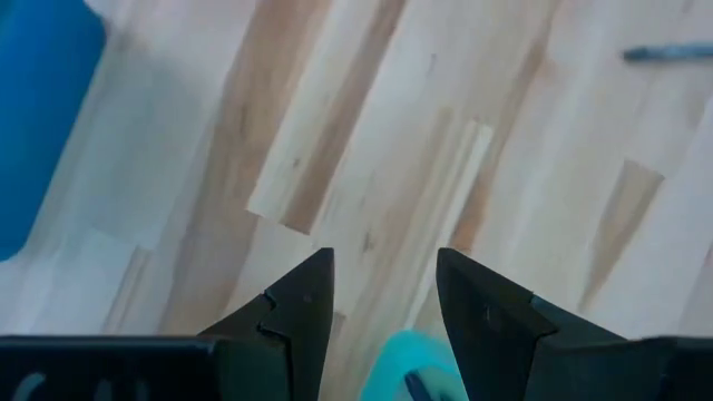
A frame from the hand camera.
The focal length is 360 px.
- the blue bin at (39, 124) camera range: 199 millimetres
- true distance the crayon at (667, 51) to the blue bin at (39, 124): 399 millimetres
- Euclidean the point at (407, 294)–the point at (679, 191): 206 millimetres
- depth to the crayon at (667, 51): 247 millimetres
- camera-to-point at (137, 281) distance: 231 millimetres
